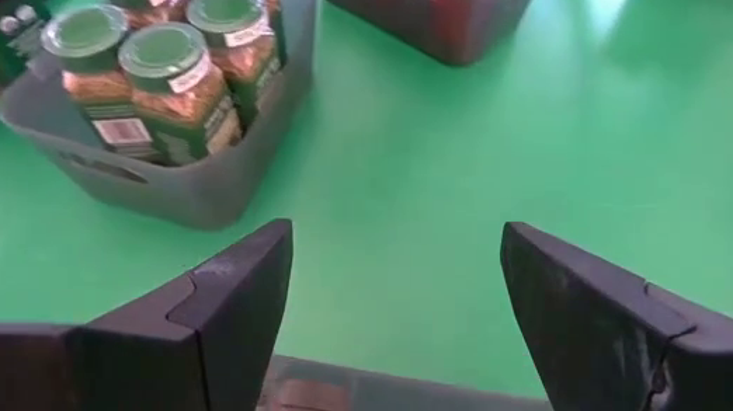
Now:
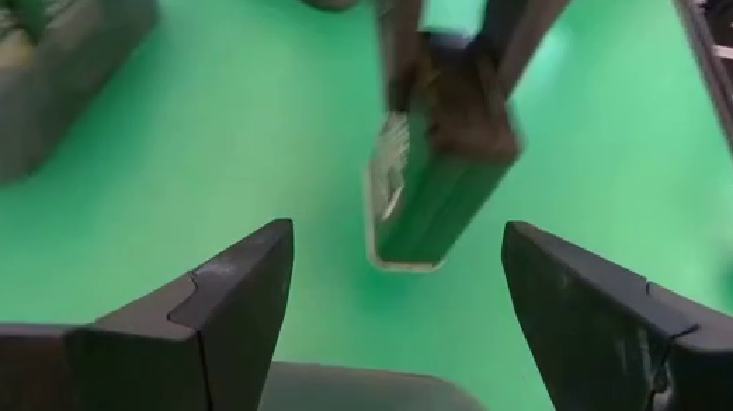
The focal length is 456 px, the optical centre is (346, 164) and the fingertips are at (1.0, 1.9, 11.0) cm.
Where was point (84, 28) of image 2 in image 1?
[275, 101]
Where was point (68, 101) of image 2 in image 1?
[260, 162]
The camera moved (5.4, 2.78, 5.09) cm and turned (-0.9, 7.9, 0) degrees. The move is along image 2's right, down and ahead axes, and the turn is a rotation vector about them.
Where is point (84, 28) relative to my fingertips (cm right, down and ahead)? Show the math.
In image 1: (275, 101)
Lens distortion: small
With the camera's turn undone = (275, 101) rotated by (0.9, -7.9, 0) degrees = (209, 92)
Shift in x = 209 - 84 = 125 px
Pixels from centre = 209 - 346 = -137 px
Depth = (focal length * move right - pixels from centre * move ahead) / shift = (456 * 5.4 - (-137) * 5.09) / 125 = (2462.4 - (-697.33)) / 125 = 3159.73 / 125 = 25.3 cm
Right of the camera ~ -14.7 cm
Down from the camera ~ -7.6 cm
From the fingertips = (right, down, depth) - fingertips = (-14.7, -7.6, 25.3) - (1.0, 1.9, 11.0) = (-15.7, -9.5, 14.3) cm
Is that point where the fingertips would close? no
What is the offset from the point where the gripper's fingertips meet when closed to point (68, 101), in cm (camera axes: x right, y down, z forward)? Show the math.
In image 1: (260, 162)
Lens distortion: small
With the camera's turn undone = (260, 162) rotated by (0.9, -7.9, 0) degrees = (193, 155)
Shift in x = 193 - 68 = 125 px
Pixels from centre = 193 - 346 = -153 px
Depth = (focal length * move right - pixels from centre * move ahead) / shift = (456 * 5.4 - (-153) * 5.09) / 125 = (2462.4 - (-778.77)) / 125 = 3241.17 / 125 = 25.9 cm
Right of the camera ~ -16.0 cm
Down from the camera ~ -3.6 cm
From the fingertips = (right, down, depth) - fingertips = (-16.0, -3.6, 25.9) - (1.0, 1.9, 11.0) = (-17.0, -5.5, 14.9) cm
Is that point where the fingertips would close? no
